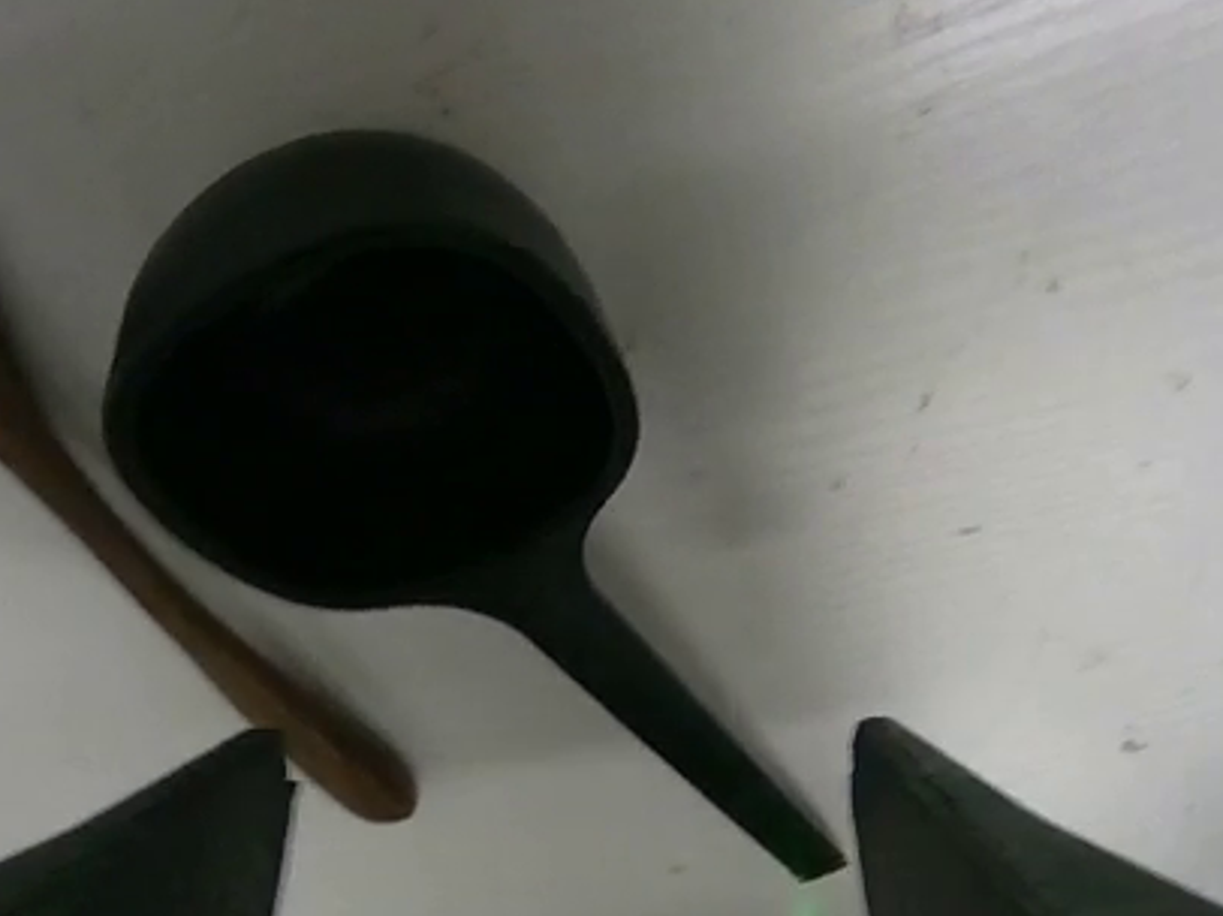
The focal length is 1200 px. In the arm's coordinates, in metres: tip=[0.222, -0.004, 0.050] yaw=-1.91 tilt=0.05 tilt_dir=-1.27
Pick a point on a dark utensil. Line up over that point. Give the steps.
Dark utensil: pixel (369, 402)
Spot straight below the gripper: (566, 647)
Offset right in the image ≈ -0.019 m
Offset up in the image ≈ 0.043 m
Image right, in the arm's axes = (cos(yaw), sin(yaw)) = (cos(-1.91), sin(-1.91)) = (-0.333, -0.943)
Image up, in the arm's axes = (-sin(yaw), cos(yaw)) = (0.943, -0.333)
Move = offset right × image right + offset up × image up = -0.019 × (-0.333, -0.943) + 0.043 × (0.943, -0.333) = (0.047, 0.004) m
New position = tip + move = (0.222, -0.004) + (0.047, 0.004) = (0.269, 0.000) m
Length of the move = √(0.047² + 0.004²) = 0.047 m
Lined up to begin with (within 0.02 m)? 0.047 ≥ 0.02, so no
